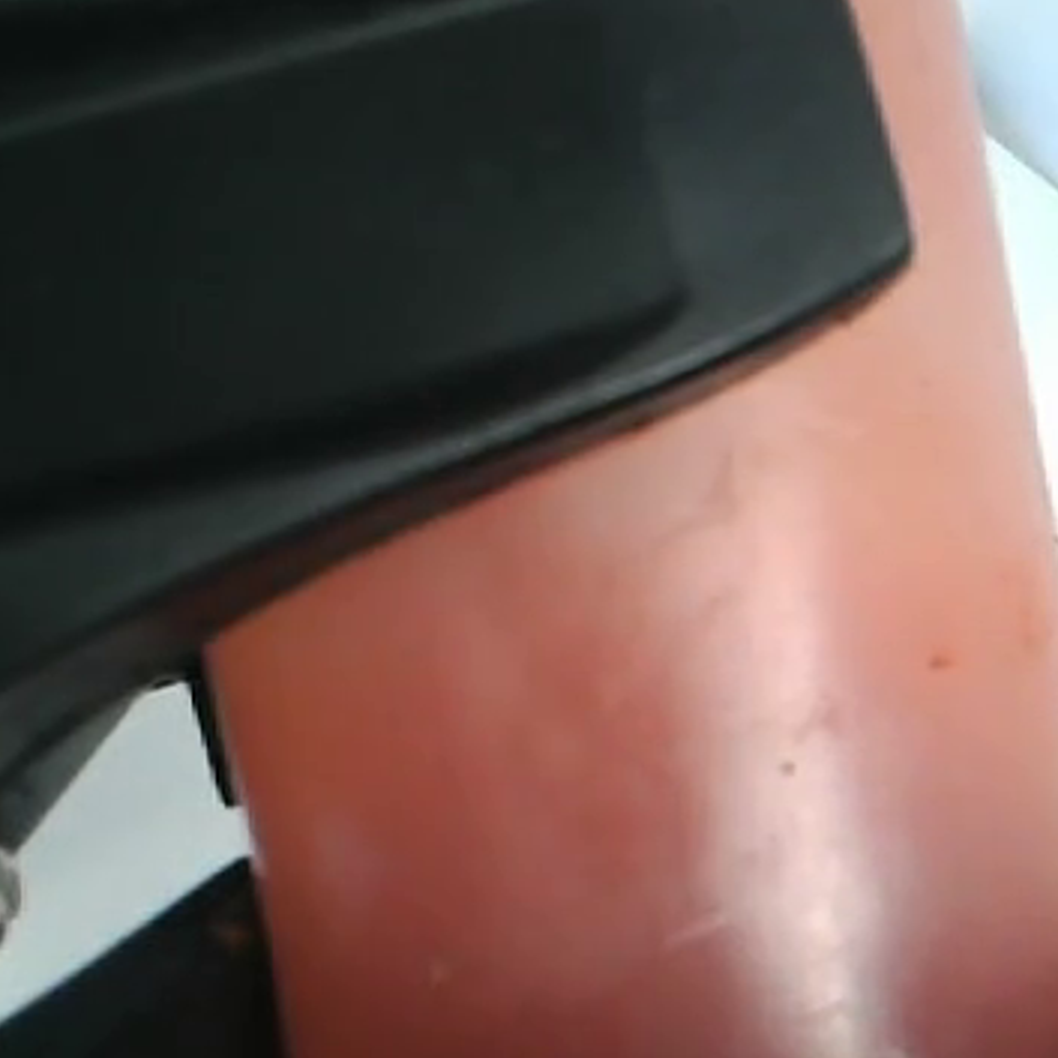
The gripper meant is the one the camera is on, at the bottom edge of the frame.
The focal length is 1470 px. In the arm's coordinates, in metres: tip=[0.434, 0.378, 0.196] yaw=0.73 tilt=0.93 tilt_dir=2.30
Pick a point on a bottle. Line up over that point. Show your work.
Bottle: at (705, 957)
Where the gripper would land: (720, 1040)
Error right in the image ≈ -0.002 m
Error up in the image ≈ -0.006 m (as if seen from straight overhead; perspective puts the point's pixel above the landing spot)
Image right, in the arm's axes = (cos(yaw), sin(yaw)) = (cos(0.73), sin(0.73)) = (0.745, 0.667)
Image up, in the arm's axes = (-sin(yaw), cos(yaw)) = (-0.667, 0.745)
Move = error right × image right + error up × image up = -0.002 × (0.745, 0.667) + (-0.006) × (-0.667, 0.745) = (0.003, -0.006) m
Goal = tip + move = (0.434, 0.378) + (0.003, -0.006) = (0.437, 0.372) m
Distance to move = √(0.003² + (-0.006)²) = 0.007 m
Lined up to begin with (within 0.02 m)? 0.007 < 0.02, so yes
